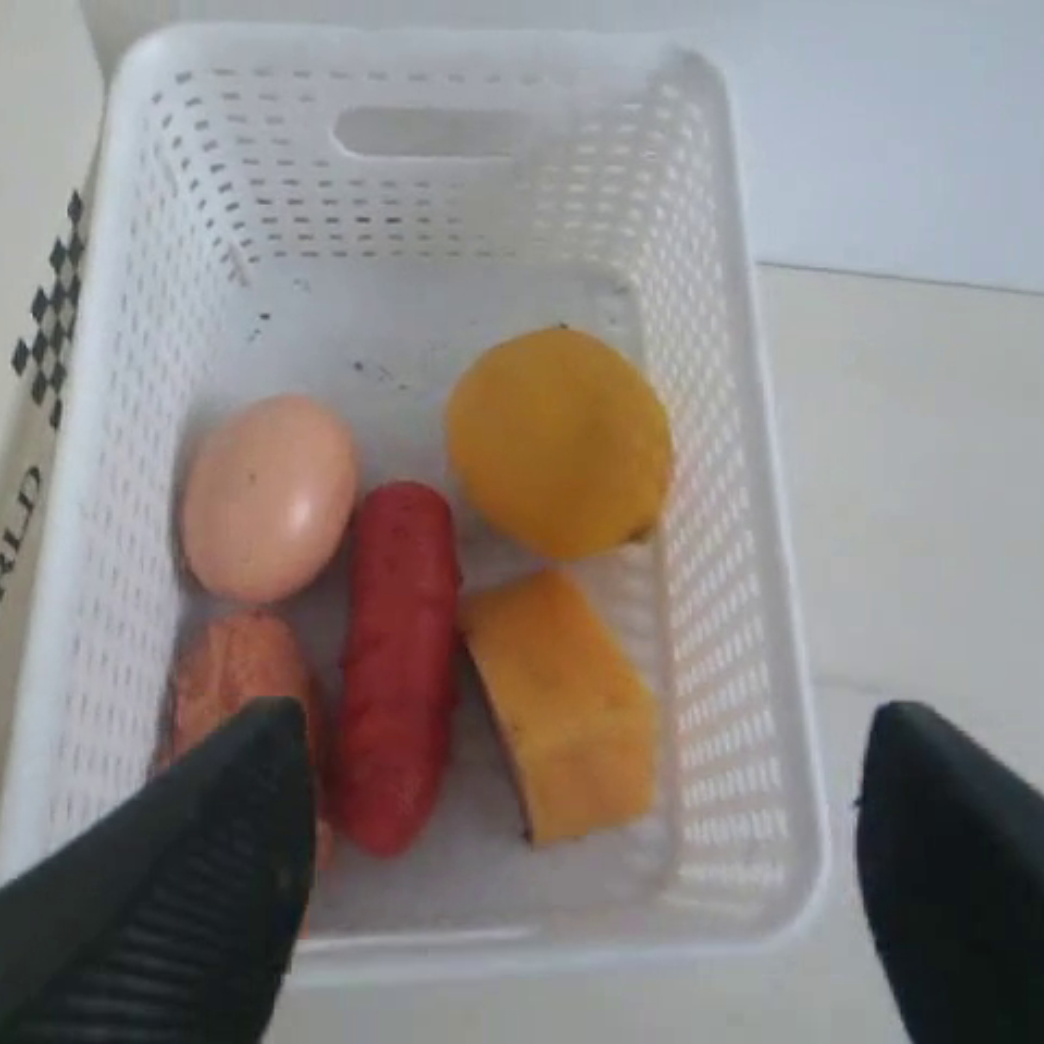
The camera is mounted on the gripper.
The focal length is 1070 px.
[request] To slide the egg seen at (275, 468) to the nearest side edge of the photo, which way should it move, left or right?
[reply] left
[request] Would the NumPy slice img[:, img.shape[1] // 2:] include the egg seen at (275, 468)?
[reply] no
